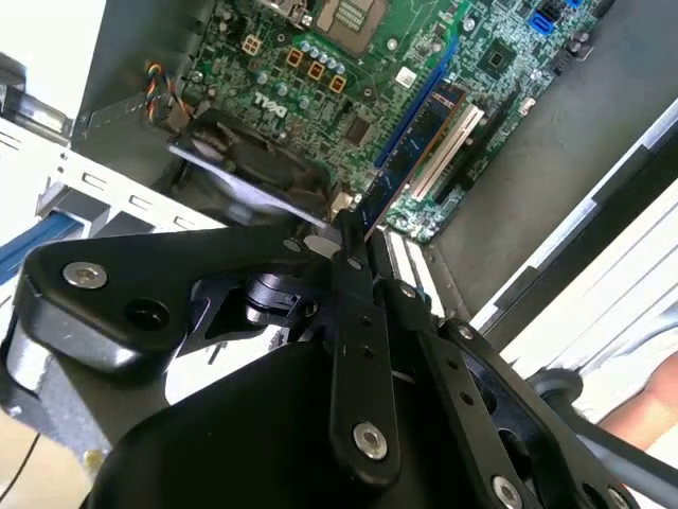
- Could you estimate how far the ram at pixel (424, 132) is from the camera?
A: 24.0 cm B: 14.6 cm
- B
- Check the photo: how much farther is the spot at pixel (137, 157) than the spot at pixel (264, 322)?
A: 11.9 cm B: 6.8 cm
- A
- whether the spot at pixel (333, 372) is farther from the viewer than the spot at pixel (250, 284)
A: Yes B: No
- B
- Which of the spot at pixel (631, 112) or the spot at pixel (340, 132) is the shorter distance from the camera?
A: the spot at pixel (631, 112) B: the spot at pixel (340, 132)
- A
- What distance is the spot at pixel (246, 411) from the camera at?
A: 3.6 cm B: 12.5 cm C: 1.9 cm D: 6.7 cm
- D
